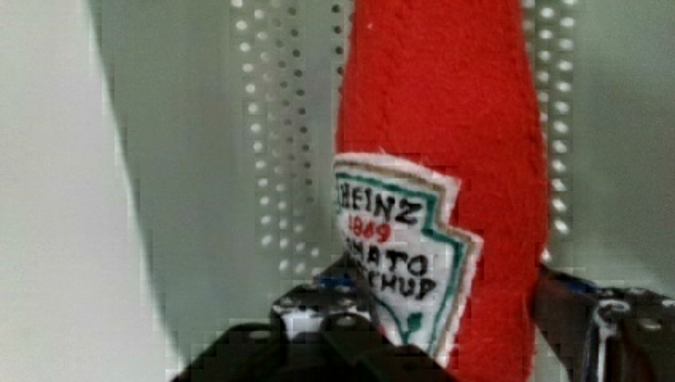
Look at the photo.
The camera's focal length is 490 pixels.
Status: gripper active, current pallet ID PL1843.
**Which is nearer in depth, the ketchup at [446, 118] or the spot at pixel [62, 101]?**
the ketchup at [446, 118]

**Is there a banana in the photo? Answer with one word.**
No

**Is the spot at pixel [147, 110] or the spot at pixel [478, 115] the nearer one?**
the spot at pixel [478, 115]

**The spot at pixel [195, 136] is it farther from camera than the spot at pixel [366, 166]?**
yes

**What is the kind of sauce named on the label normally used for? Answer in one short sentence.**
It is normally used to add flavour to food.

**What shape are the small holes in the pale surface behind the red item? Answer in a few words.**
Small and round

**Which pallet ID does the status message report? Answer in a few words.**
PL1843

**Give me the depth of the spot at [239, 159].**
18.4 cm

